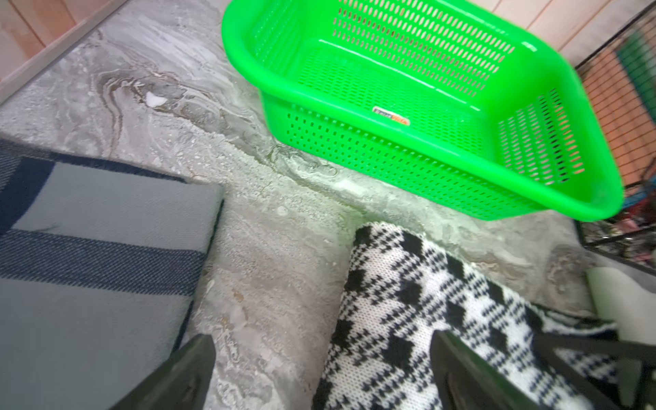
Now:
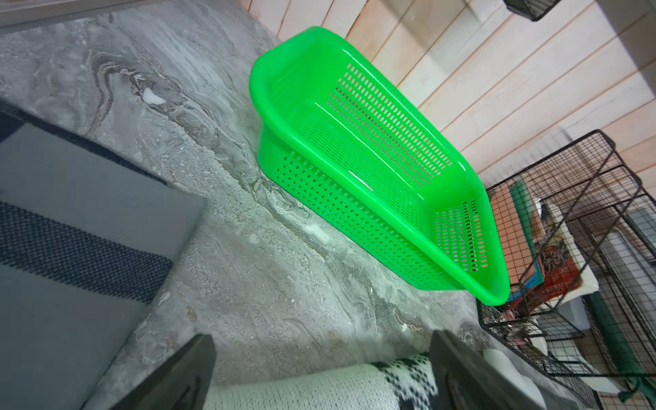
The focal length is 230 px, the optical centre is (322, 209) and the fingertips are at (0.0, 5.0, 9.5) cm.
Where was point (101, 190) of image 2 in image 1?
[127, 203]
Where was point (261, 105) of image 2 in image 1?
[241, 66]
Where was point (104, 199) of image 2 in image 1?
[132, 211]
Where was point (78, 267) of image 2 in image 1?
[127, 275]
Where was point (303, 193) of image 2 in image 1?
[321, 148]
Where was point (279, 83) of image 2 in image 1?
[262, 32]
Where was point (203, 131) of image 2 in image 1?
[209, 116]
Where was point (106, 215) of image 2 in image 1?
[137, 225]
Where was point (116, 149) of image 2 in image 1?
[137, 161]
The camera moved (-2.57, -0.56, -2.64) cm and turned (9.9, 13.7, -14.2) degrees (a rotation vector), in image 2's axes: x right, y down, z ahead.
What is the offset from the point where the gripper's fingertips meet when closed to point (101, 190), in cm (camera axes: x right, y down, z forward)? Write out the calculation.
Same point in image 1: (127, 203)
Lens distortion: small
Corrected for the turn = (127, 203) rotated by (-9.9, -13.7, 14.2) degrees = (14, 177)
Disparity in x = 14 − 101 = -87 px
Pixels from centre = 14 − 322 = -308 px
Depth = (focal length × move right − pixels from centre × move ahead) ÷ disparity = (230 × (-2.57) − (-308) × (-2.64)) ÷ (-87) = (-591.1 − 813.12) ÷ (-87) = -1404.22 ÷ (-87) = 16.1 cm
Right of the camera = (x − centre x) × depth ÷ focal length = (101 − 322) × 16.1 ÷ 230 = -15.5 cm
Down from the camera = (y − centre y) × depth ÷ focal length = (190 − 209) × 16.1 ÷ 230 = -1.3 cm
Offset = (right, down, depth) − fingertips = (-15.5, -1.3, 16.1) − (0.0, 5.0, 9.5) = (-15.5, -6.3, 6.6) cm
Would closing now pinch that exact spot? no
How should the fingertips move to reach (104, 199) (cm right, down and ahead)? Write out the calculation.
Same point in image 1: (132, 211)
Lens distortion: small
Corrected for the turn = (132, 211) rotated by (-9.9, -13.7, 14.2) degrees = (17, 189)
Disparity in x = 17 − 104 = -87 px
Pixels from centre = 17 − 322 = -305 px
Depth = (focal length × move right − pixels from centre × move ahead) ÷ disparity = (230 × (-2.57) − (-305) × (-2.64)) ÷ (-87) = (-591.1 − 805.2) ÷ (-87) = -1396.3 ÷ (-87) = 16.0 cm
Right of the camera = (x − centre x) × depth ÷ focal length = (104 − 322) × 16.0 ÷ 230 = -15.2 cm
Down from the camera = (y − centre y) × depth ÷ focal length = (199 − 209) × 16.0 ÷ 230 = -0.7 cm
Offset = (right, down, depth) − fingertips = (-15.2, -0.7, 16.0) − (0.0, 5.0, 9.5) = (-15.2, -5.7, 6.5) cm
Would closing now pinch that exact spot? no
